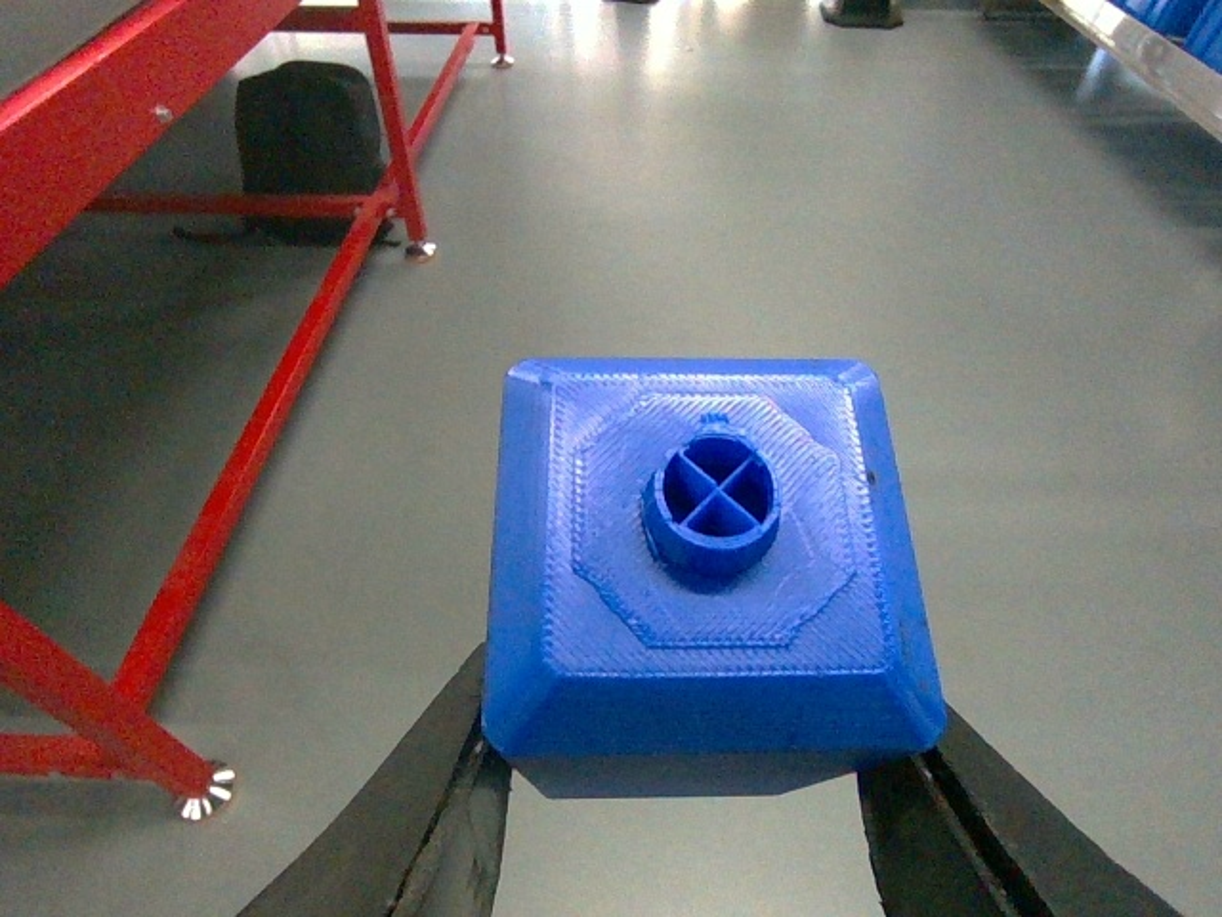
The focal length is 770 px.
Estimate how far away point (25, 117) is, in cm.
69.3
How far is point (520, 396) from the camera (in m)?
0.084
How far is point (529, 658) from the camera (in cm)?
7.1
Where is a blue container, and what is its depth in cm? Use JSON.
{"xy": [707, 616], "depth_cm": 7.2}
